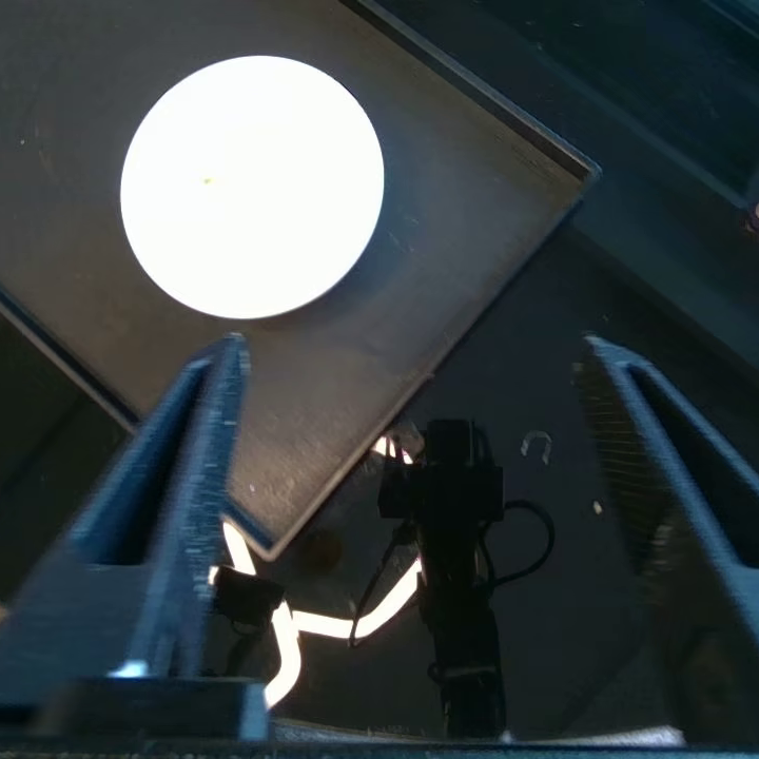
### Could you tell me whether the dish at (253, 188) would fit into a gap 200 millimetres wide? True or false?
True

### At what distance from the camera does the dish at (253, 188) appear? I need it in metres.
Its depth is about 0.323 metres.

